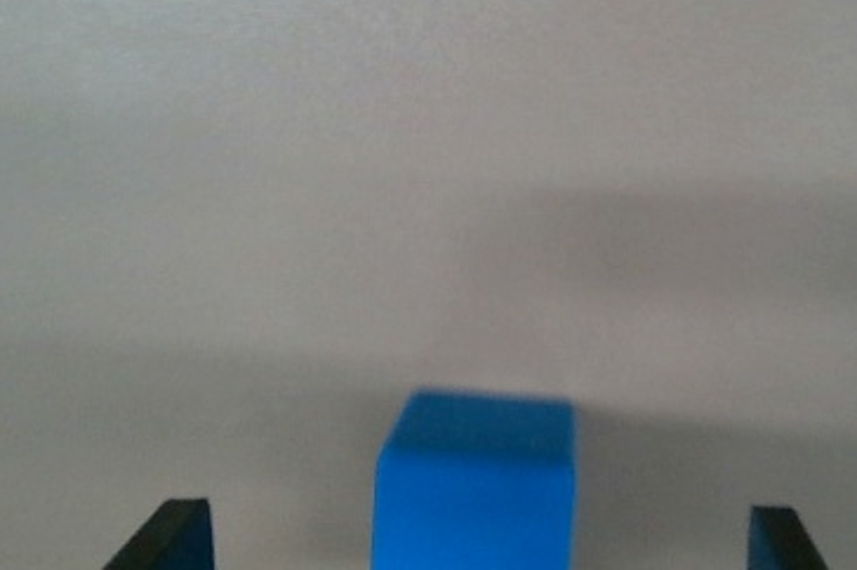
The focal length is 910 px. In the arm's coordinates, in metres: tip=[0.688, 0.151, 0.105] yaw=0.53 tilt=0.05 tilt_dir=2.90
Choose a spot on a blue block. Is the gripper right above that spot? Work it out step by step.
Blue block: pixel (474, 521)
Where the gripper would land: (520, 374)
Gap right in the image ≈ -0.009 m
Gap up in the image ≈ -0.024 m
Image right, in the arm's axes = (cos(yaw), sin(yaw)) = (cos(0.53), sin(0.53)) = (0.863, 0.506)
Image up, in the arm's axes = (-sin(yaw), cos(yaw)) = (-0.506, 0.863)
Move = gap right · image right + gap up · image up = -0.009 · (0.863, 0.506) + (-0.024) · (-0.506, 0.863) = (0.004, -0.025) m
New position = tip + move = (0.688, 0.151) + (0.004, -0.025) = (0.692, 0.126) m
Length of the move = √(0.004² + (-0.025)²) = 0.025 m
Lined up (within 0.02 m)? 0.025 ≥ 0.02, so no
